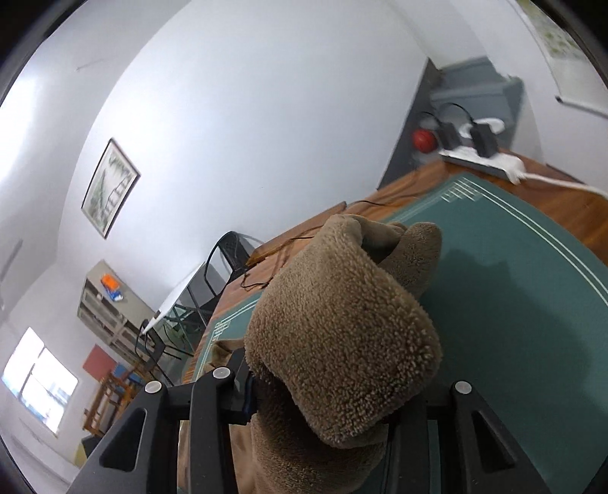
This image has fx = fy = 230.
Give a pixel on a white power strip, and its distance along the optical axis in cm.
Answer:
<486, 160>, 31 cm
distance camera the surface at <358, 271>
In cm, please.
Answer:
7 cm
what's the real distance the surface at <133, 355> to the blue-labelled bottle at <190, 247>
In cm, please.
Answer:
I can't spot any blue-labelled bottle.
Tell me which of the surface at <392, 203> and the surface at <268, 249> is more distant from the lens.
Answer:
the surface at <268, 249>
